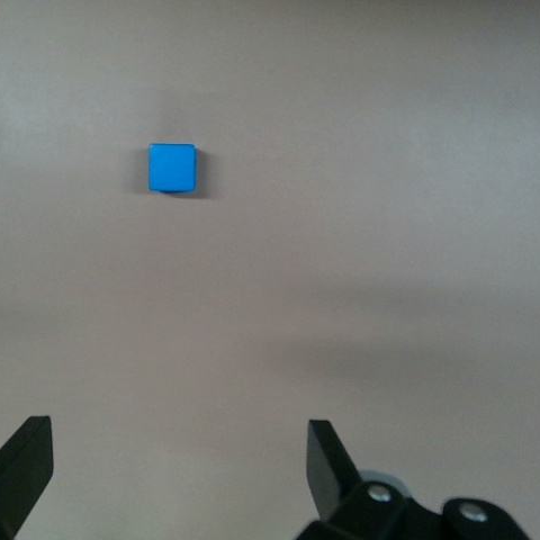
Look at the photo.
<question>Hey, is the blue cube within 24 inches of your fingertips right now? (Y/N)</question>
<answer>Y</answer>
